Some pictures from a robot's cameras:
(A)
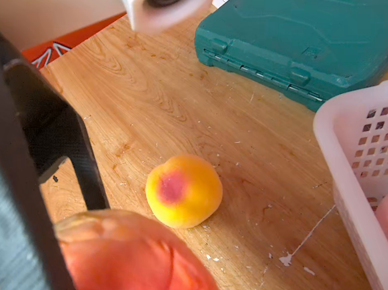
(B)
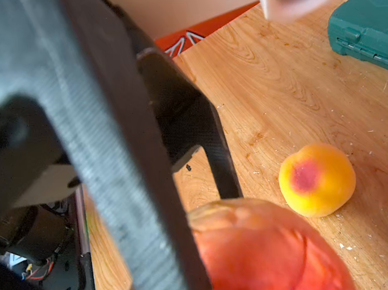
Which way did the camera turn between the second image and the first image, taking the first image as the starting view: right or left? left
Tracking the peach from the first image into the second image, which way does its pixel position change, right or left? right
